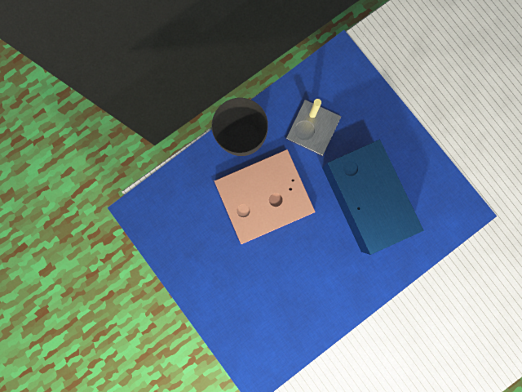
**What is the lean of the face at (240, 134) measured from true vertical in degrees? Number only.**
90

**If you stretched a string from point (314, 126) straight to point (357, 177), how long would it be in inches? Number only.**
5

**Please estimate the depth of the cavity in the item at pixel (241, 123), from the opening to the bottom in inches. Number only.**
3

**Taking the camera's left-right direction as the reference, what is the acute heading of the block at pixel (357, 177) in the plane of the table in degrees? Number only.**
66

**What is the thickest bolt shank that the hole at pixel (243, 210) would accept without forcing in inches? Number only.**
1

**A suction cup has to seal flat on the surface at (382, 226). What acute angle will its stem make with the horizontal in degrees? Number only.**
90

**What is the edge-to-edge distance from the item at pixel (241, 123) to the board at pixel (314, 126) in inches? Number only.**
2

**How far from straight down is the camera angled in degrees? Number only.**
5

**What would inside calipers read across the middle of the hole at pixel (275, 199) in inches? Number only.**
1

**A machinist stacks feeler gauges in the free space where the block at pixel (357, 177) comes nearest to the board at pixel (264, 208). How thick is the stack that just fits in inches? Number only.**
2

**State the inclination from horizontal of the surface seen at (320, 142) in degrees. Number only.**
0

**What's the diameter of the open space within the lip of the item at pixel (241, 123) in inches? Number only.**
4

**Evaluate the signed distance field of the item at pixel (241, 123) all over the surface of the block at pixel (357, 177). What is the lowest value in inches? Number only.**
4

